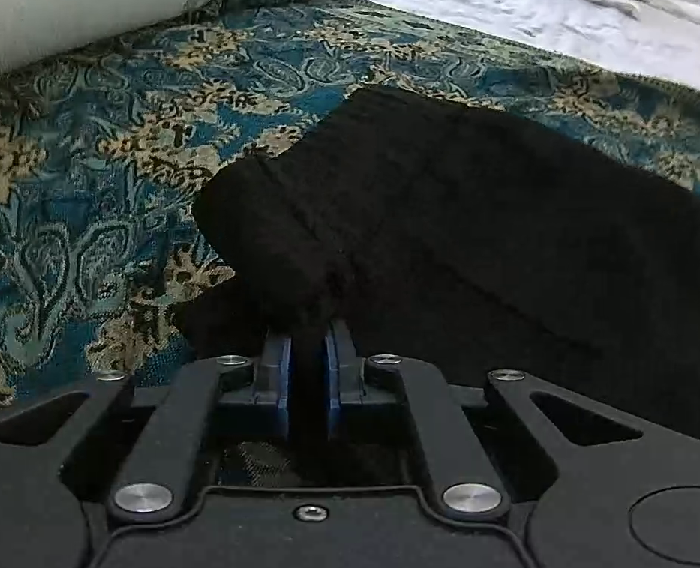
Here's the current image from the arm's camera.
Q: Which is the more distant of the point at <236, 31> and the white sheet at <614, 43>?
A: white sheet at <614, 43>
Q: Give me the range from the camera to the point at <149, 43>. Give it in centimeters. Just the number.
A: 39.4
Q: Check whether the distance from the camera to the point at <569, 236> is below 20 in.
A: Yes.
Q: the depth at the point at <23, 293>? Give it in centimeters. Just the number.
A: 18.3
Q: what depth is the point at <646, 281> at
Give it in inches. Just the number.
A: 7.4
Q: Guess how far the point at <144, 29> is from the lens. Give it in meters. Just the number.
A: 0.407
